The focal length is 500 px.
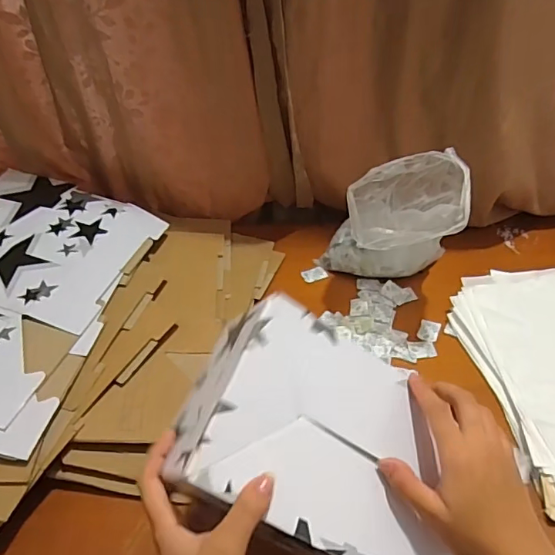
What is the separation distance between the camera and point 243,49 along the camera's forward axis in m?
0.734

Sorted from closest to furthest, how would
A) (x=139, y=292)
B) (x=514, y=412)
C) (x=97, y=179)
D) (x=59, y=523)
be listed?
(x=59, y=523)
(x=514, y=412)
(x=139, y=292)
(x=97, y=179)

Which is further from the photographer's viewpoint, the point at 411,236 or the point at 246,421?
the point at 411,236

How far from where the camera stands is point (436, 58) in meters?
0.721

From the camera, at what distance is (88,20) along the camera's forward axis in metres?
0.689

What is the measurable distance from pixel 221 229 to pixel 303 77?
0.313 m

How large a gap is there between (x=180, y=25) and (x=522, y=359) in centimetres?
68.3

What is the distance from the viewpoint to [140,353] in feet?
2.245

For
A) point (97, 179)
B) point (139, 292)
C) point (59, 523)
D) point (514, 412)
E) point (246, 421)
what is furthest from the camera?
point (97, 179)

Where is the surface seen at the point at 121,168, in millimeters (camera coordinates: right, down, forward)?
(-282, -197, 896)

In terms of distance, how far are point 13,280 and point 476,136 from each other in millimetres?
725

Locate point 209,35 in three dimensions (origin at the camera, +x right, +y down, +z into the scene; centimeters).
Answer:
(-10.0, -35.6, 72.8)

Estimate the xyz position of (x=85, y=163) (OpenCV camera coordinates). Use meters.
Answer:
(-0.359, -0.212, 0.925)

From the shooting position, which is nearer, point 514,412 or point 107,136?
point 514,412

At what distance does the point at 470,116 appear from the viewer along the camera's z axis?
29.38 inches

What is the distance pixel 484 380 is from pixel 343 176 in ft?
1.341

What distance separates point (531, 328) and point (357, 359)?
45.1 centimetres

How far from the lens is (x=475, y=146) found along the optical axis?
77.6 cm

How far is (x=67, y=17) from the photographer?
0.694 meters

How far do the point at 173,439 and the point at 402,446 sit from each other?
0.177 metres

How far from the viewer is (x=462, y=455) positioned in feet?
1.154

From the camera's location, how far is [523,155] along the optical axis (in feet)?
2.723

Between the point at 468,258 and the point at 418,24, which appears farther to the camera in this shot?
the point at 468,258
